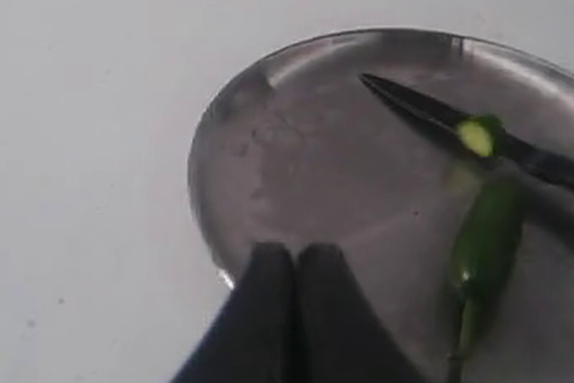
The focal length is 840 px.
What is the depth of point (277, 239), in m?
0.38
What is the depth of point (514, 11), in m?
0.57
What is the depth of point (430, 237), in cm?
39.0
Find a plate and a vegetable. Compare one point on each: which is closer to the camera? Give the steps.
Plate: pixel (303, 160), depth ≈ 42.5 cm
Vegetable: pixel (488, 237), depth ≈ 38.2 cm
Compare the depths: 38.2 < 42.5
Closer: vegetable
